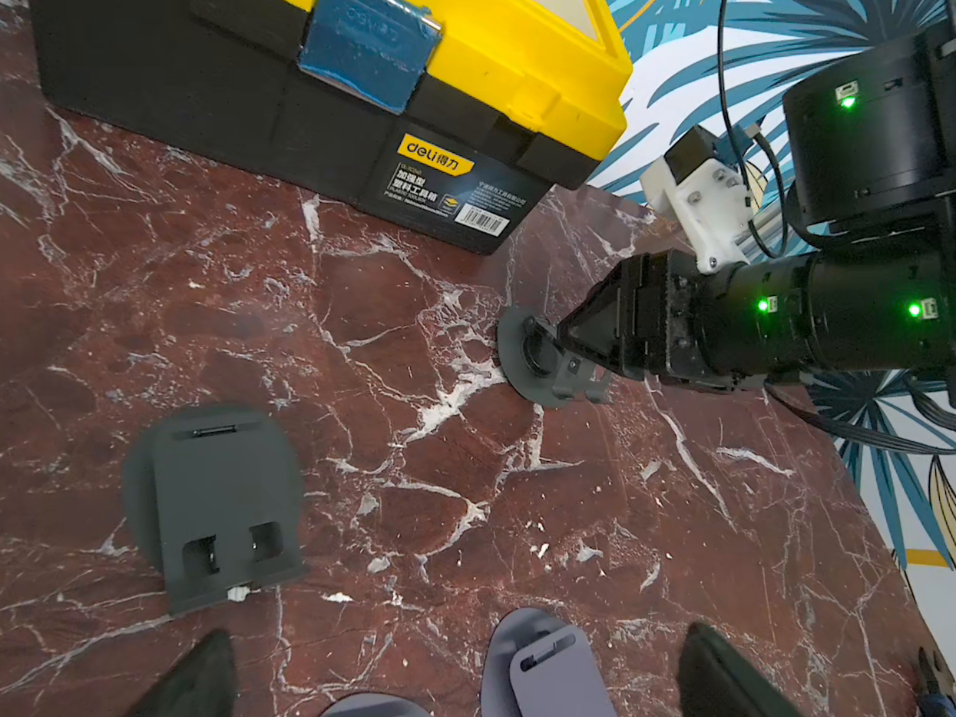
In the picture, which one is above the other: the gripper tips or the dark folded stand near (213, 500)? In the picture, the dark folded stand near (213, 500) is above the gripper tips.
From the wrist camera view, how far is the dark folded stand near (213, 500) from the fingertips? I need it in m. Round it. My estimate: 0.19 m.
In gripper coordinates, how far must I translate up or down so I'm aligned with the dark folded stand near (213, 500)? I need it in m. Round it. It's 0.08 m down in the gripper's frame.
